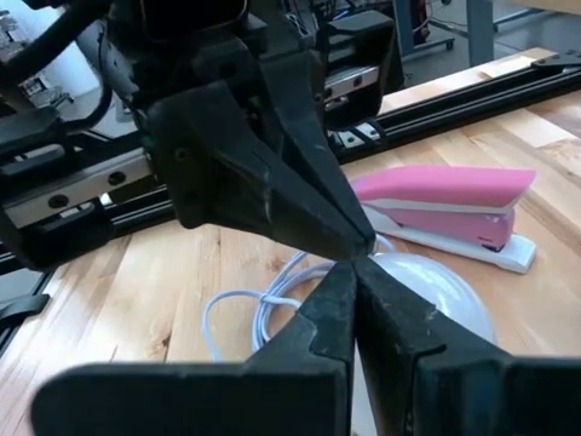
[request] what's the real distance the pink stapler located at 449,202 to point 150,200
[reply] 14.8 inches
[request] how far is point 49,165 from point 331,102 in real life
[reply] 5.0 inches
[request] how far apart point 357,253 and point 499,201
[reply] 6.3 inches
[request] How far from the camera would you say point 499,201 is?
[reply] 9.5 inches
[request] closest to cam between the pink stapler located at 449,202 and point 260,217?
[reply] Point 260,217
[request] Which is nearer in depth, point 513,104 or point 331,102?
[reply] Point 331,102
